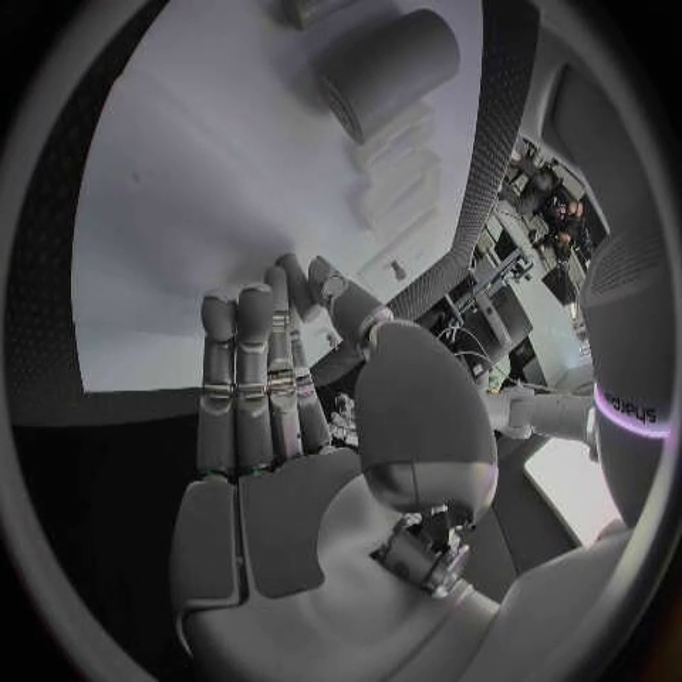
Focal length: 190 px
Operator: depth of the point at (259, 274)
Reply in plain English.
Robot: Looking through the camera, the point at (259, 274) is about 13.5 centimeters away.
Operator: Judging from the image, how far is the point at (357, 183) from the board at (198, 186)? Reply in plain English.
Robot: The distance from the point at (357, 183) to the board at (198, 186) is 10.0 centimeters.
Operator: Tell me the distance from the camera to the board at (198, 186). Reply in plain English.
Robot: The board at (198, 186) is at a depth of 6.4 centimeters.
